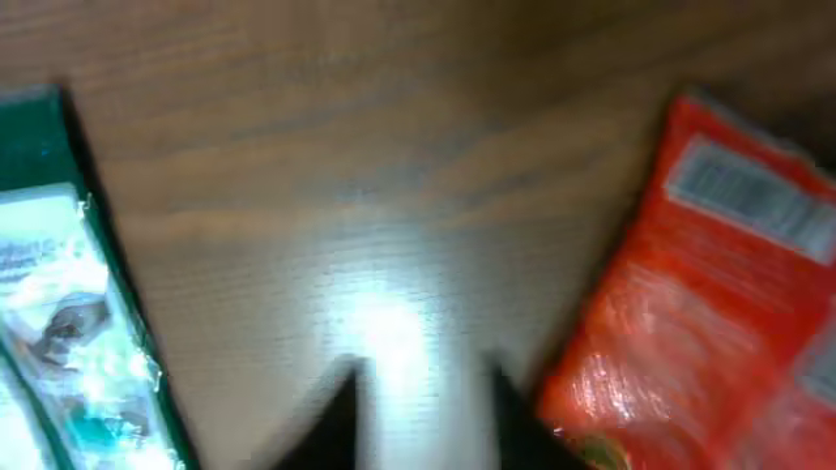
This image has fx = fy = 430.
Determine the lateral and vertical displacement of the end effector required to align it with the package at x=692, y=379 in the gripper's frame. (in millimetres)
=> 113 millimetres right / 54 millimetres down
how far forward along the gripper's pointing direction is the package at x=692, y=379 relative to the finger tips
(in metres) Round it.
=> Approx. 0.06 metres
